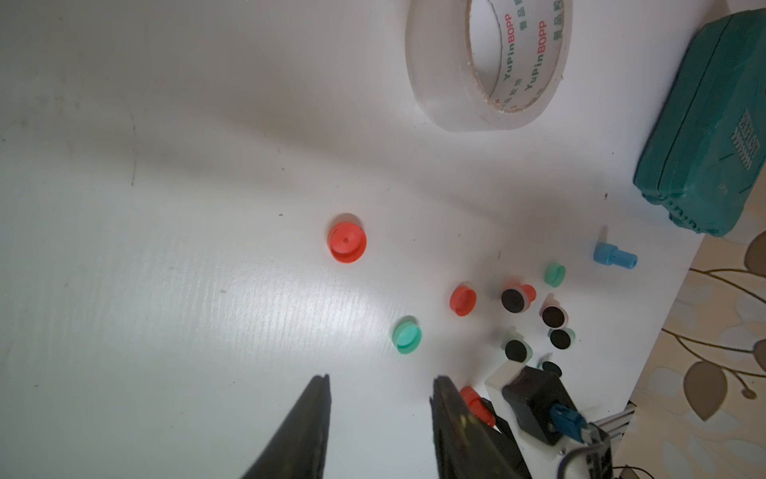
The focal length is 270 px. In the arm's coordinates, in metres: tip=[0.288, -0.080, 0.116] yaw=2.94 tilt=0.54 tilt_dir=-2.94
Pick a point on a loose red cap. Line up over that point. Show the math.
Loose red cap: pixel (347, 243)
Going straight down, the gripper lands at: (309, 280)
Offset right in the picture ≈ 0.027 m
Offset up in the picture ≈ 0.022 m
Picture right, in the arm's axes = (cos(yaw), sin(yaw)) = (cos(2.94), sin(2.94)) = (-0.980, 0.200)
Picture up, in the arm's axes = (-sin(yaw), cos(yaw)) = (-0.200, -0.980)
Move = offset right · picture right + offset up · picture up = 0.027 · (-0.980, 0.200) + 0.022 · (-0.200, -0.980) = (-0.031, -0.016) m
Target = tip + move = (0.288, -0.080) + (-0.031, -0.016) = (0.257, -0.096) m
Distance to move = √((-0.031)² + (-0.016)²) = 0.035 m
Lined up before moving (within 0.02 m)? 0.035 ≥ 0.02, so no
